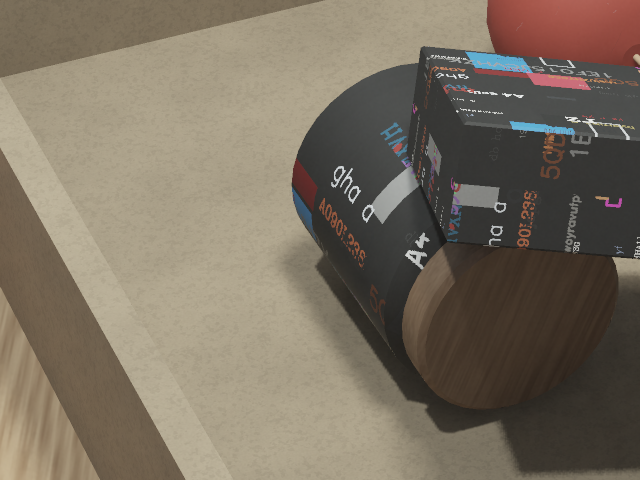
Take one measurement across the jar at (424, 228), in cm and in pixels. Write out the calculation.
Real size ≈ 11.8 cm
Edge pixels: (316, 120), (570, 374)
Size in pixels = sqrt((570 - 316)^2 + (374 - 120)^2) = 359 px
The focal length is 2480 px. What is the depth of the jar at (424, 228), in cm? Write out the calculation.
Distance = focal length * real size / size in pixels = 2480 * 11.8 / 359 = 81.5 cm
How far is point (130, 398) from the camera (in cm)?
70.9
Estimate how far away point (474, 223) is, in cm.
70.1
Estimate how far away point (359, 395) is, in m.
0.807
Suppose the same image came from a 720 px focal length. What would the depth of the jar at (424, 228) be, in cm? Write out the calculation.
Distance = focal length * real size / size in pixels = 720 * 11.8 / 359 = 23.7 cm
